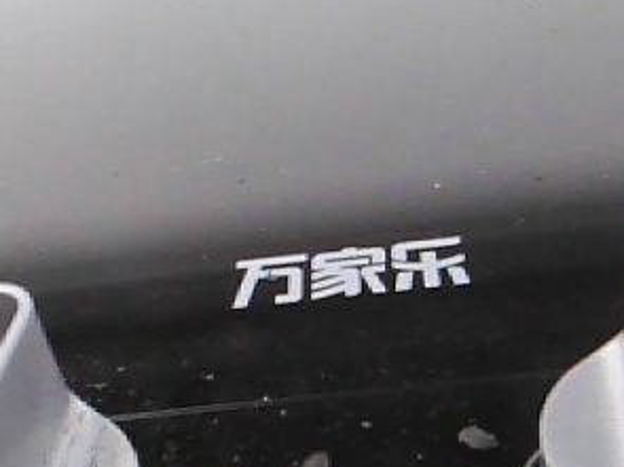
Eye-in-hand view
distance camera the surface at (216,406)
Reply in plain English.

The surface at (216,406) appears at a camera distance of 18.5 centimeters.

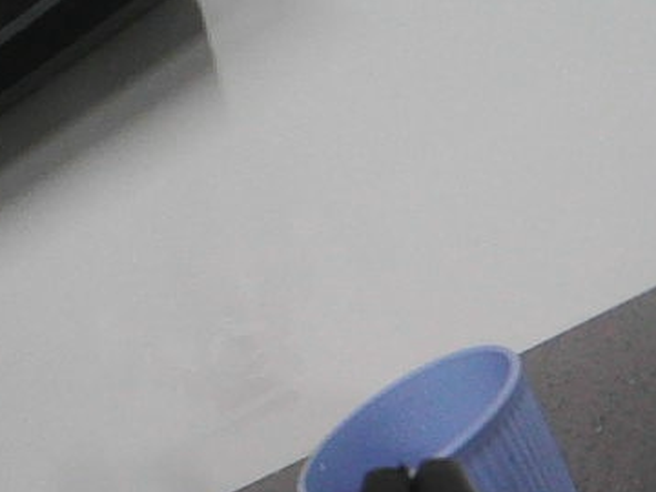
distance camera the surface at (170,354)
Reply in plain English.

The surface at (170,354) appears at a camera distance of 64.7 centimeters.

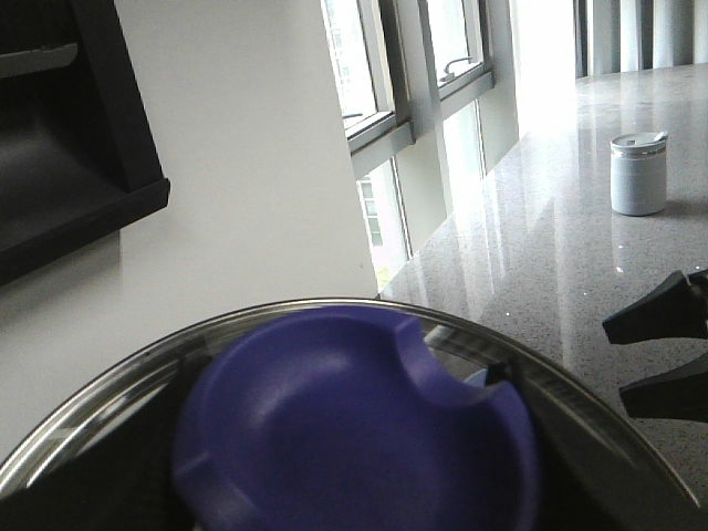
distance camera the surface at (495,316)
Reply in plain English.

The surface at (495,316) appears at a camera distance of 77.7 centimeters.

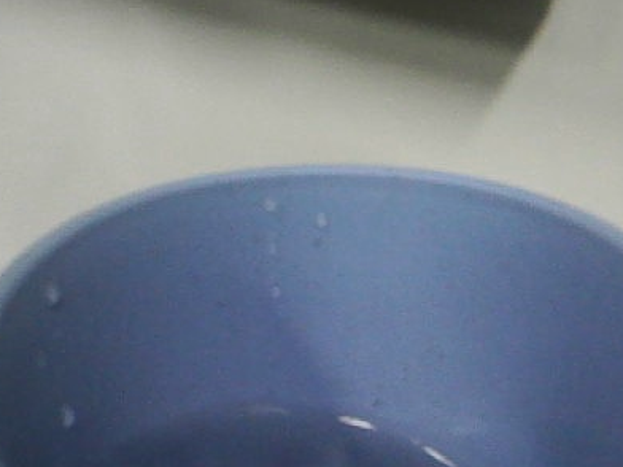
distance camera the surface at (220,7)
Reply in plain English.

The surface at (220,7) appears at a camera distance of 43.5 centimeters.

